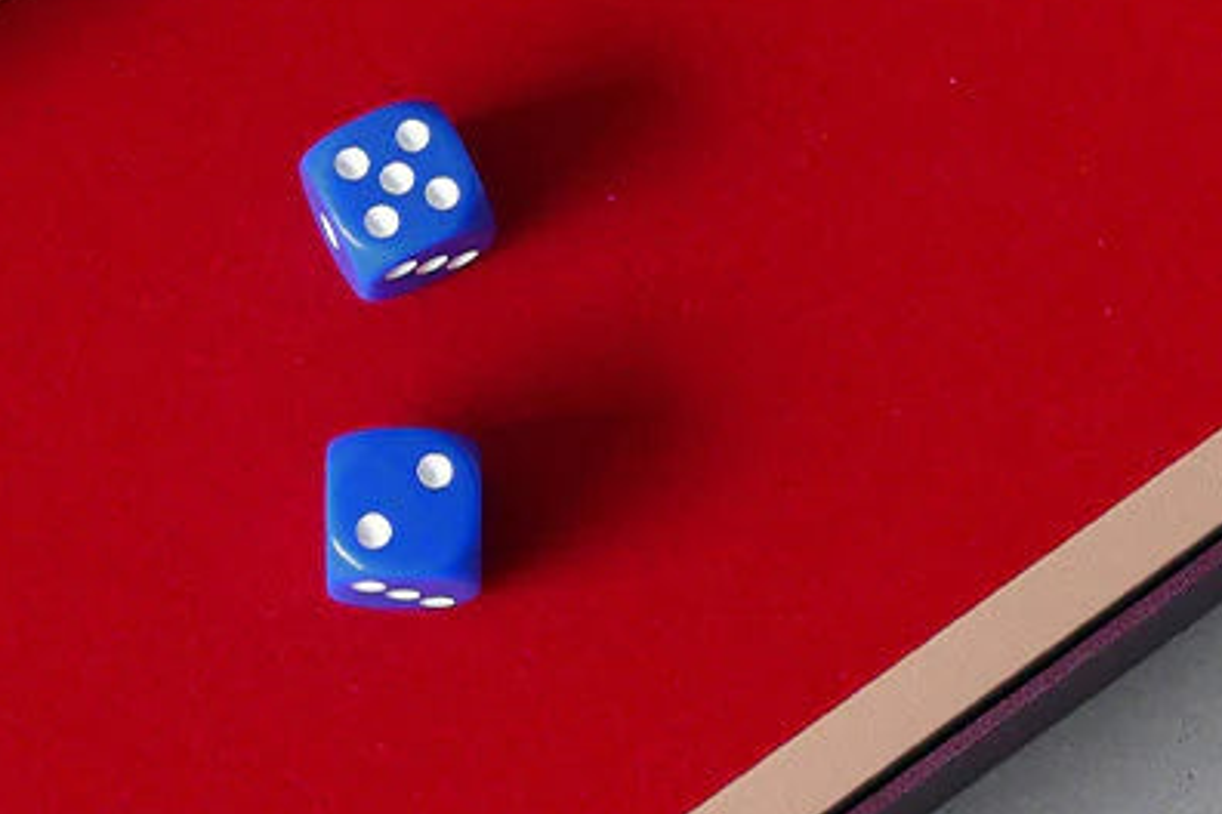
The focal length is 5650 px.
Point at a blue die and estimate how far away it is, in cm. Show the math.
Pixel: (396, 201)
Edges: (356, 118), (439, 272)
Span in the image = √((439 - 356)² + (272 - 118)²) = 175 px
Real span ≈ 1.6 cm
Depth = focal length × real span / span in the image = 5650 × 1.6 / 175 = 51.7 cm
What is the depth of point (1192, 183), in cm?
53.7
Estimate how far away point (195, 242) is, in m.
0.538
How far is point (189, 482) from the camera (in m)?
0.533
